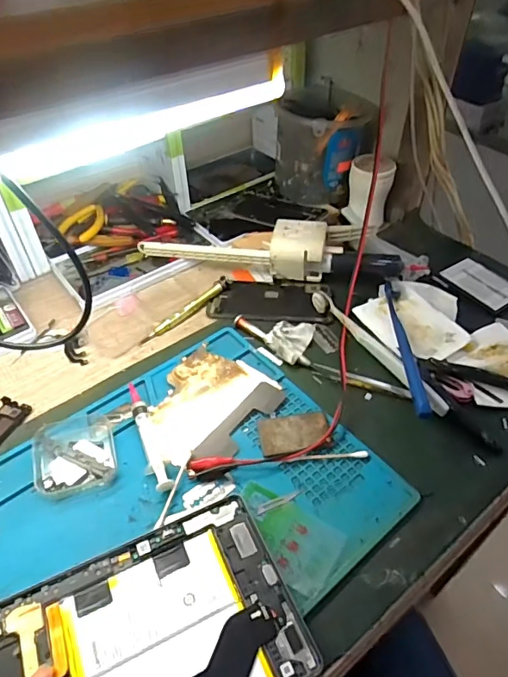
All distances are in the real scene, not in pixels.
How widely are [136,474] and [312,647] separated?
0.181 meters

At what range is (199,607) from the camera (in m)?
0.320

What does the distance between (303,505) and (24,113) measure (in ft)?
1.083

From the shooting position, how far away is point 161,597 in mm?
327

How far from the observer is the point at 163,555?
1.129 ft

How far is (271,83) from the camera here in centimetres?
38.9

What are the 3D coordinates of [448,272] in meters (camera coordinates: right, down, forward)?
(0.226, -0.077, 0.564)

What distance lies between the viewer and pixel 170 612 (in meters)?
0.319

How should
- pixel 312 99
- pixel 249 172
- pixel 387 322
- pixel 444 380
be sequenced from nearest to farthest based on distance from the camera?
1. pixel 444 380
2. pixel 387 322
3. pixel 312 99
4. pixel 249 172

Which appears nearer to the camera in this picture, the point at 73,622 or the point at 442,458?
the point at 73,622

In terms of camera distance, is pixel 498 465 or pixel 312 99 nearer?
pixel 498 465

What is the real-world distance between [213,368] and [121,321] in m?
0.130

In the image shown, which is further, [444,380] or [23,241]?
[23,241]

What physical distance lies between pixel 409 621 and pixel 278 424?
345mm

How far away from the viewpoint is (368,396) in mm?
452

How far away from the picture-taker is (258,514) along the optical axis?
371 mm

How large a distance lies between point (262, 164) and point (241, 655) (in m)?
0.687

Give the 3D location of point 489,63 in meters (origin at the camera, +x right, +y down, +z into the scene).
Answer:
(0.564, -0.659, 1.161)

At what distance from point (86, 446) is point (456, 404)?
12.67 inches

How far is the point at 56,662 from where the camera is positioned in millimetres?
300

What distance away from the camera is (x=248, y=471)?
396 mm

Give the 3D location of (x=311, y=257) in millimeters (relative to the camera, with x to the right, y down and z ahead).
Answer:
(63, -89, 531)

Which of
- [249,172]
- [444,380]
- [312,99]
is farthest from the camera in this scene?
[249,172]
